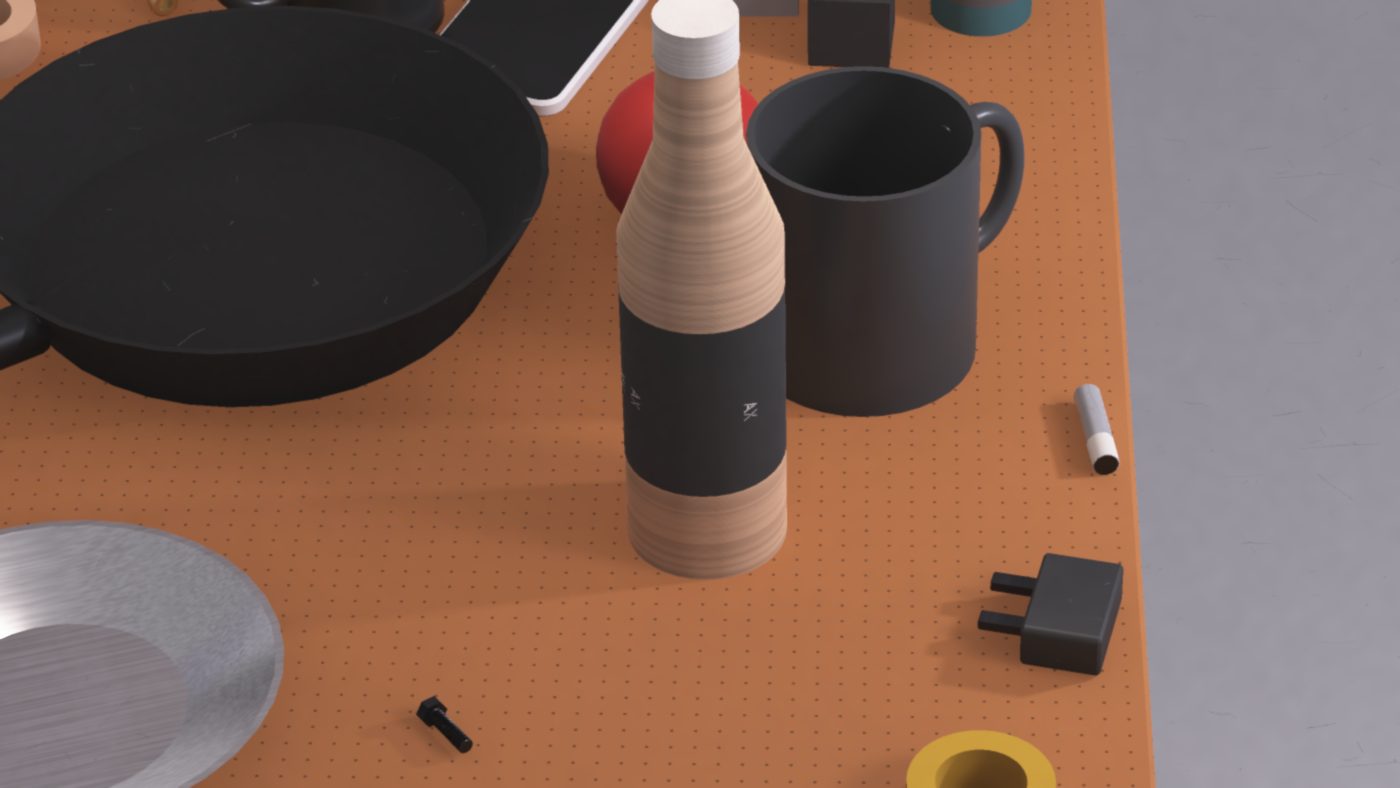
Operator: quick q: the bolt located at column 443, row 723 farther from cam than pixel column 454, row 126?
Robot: No.
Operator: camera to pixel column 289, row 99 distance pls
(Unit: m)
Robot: Around 1.86 m.
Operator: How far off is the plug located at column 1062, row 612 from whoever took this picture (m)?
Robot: Maybe 1.59 m.
